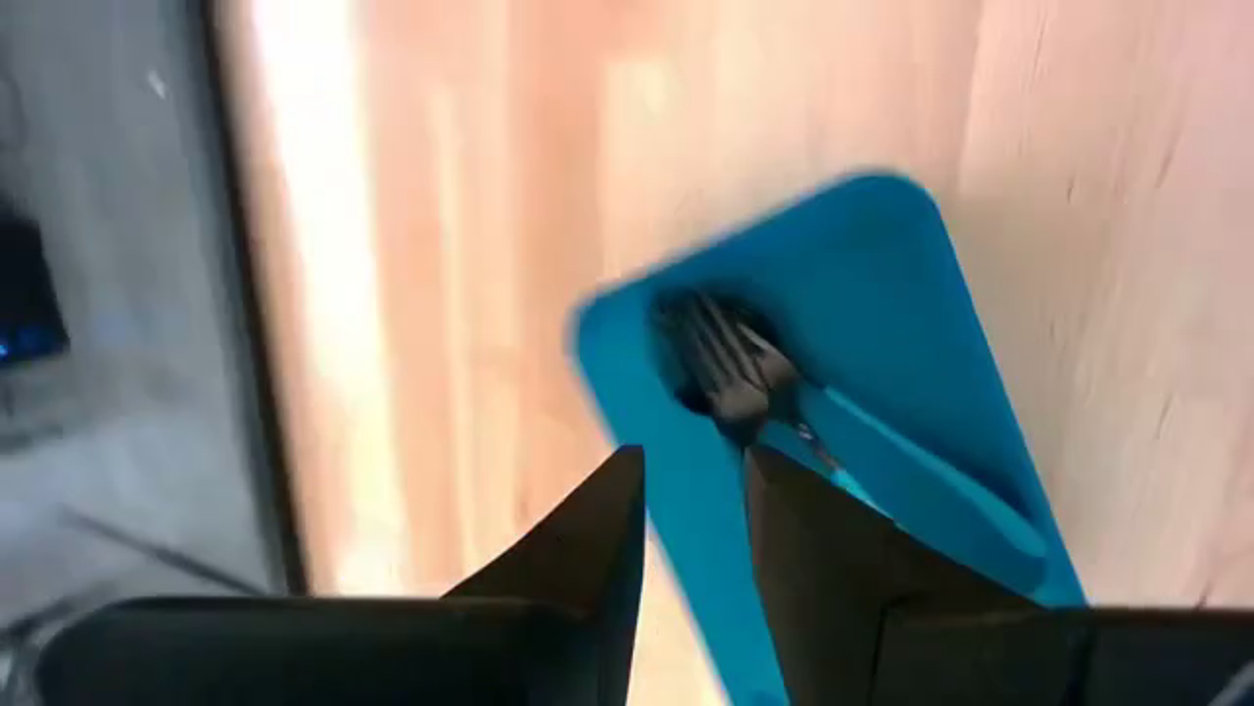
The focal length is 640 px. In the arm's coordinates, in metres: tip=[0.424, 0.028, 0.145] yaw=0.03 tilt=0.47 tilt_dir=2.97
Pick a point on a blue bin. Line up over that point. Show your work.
Blue bin: pixel (884, 393)
Where the gripper would land: (838, 317)
Offset right in the picture ≈ 0.019 m
Offset up in the picture ≈ -0.029 m
Picture right, in the arm's axes = (cos(yaw), sin(yaw)) = (cos(0.03), sin(0.03)) = (1.000, 0.030)
Picture up, in the arm's axes = (-sin(yaw), cos(yaw)) = (-0.030, 1.000)
Move = offset right × picture right + offset up × picture up = 0.019 × (1.000, 0.030) + (-0.029) × (-0.030, 1.000) = (0.020, -0.028) m
New position = tip + move = (0.424, 0.028) + (0.020, -0.028) = (0.444, 0.000) m
Length of the move = √(0.020² + (-0.028)²) = 0.034 m
Already lined up (within 0.02 m)? 0.034 ≥ 0.02, so no
